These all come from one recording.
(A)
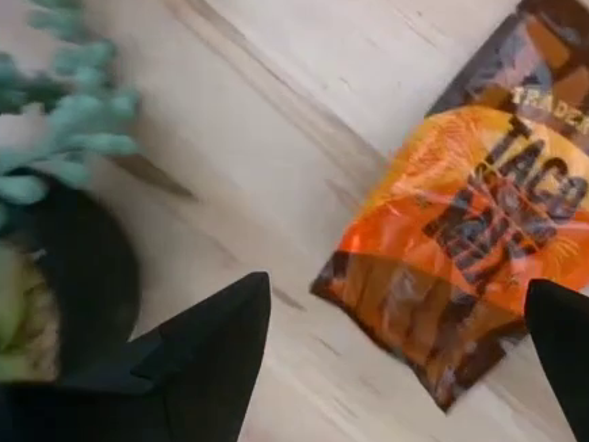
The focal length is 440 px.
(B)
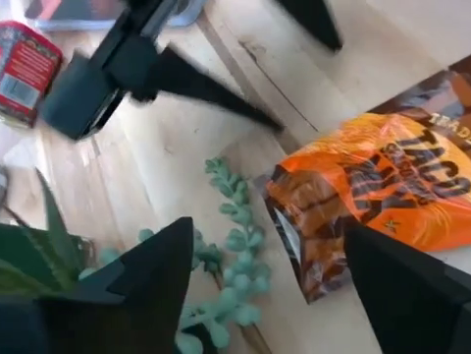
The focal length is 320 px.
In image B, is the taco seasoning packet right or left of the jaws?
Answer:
Right.
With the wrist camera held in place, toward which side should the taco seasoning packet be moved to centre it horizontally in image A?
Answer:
Left.
